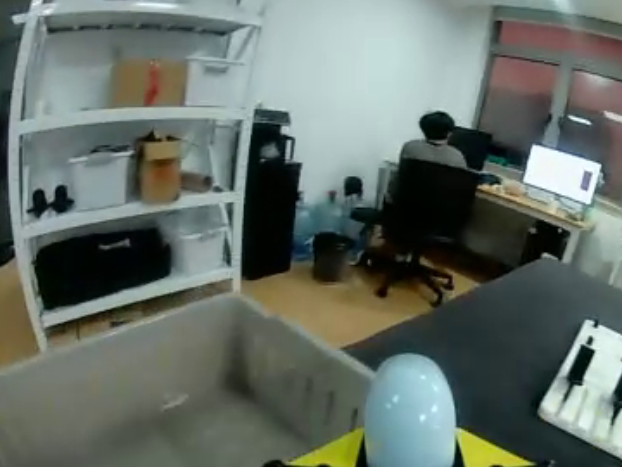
Q1. Assess if pixel (382, 158) is at a larger distance from the camera than pixel (534, 187).
A1. yes

Q2. Assess if pixel (306, 177) is at a larger distance from the camera than pixel (272, 372).
A2. yes

Q3. Assess if pixel (337, 305) is at a larger distance from the camera than pixel (496, 95).
A3. no

Q4. Range to pixel (406, 18)? Give it in cm.
A4. approx. 260 centimetres

Q5. Pixel (306, 177) and pixel (406, 18): distance? Give it in cm.
A5. approx. 160 centimetres

Q6. Roughly how far is pixel (534, 187) from pixel (496, 95) in the actual scene? Give it in cm.
A6. approx. 119 centimetres

